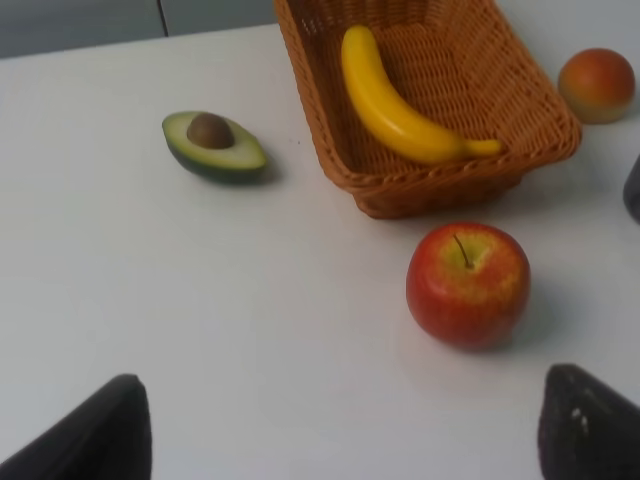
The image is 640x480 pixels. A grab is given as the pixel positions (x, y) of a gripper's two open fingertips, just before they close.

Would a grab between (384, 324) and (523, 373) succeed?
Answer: No

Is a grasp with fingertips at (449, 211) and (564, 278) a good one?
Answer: No

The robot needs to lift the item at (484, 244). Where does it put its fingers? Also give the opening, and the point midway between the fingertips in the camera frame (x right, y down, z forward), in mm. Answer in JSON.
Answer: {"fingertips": [[401, 265], [534, 311]], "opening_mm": 90, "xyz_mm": [92, 30, 403]}

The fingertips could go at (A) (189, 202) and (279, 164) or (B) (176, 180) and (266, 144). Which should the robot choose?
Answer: B

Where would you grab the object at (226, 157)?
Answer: [[161, 158], [265, 140]]

